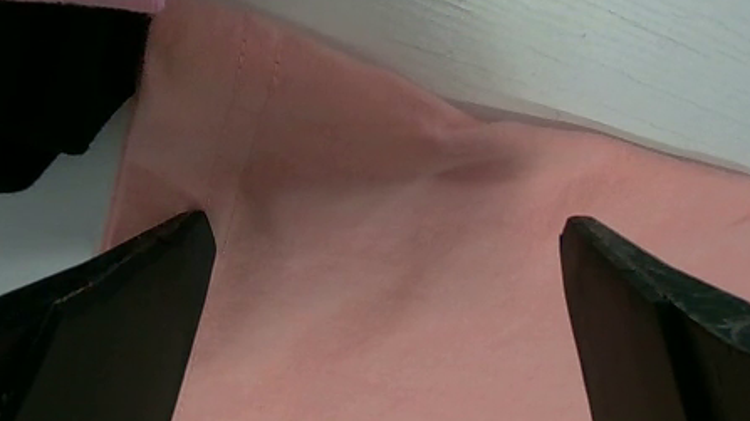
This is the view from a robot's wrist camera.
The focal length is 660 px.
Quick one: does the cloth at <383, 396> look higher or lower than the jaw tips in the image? lower
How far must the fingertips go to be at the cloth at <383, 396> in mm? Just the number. 68
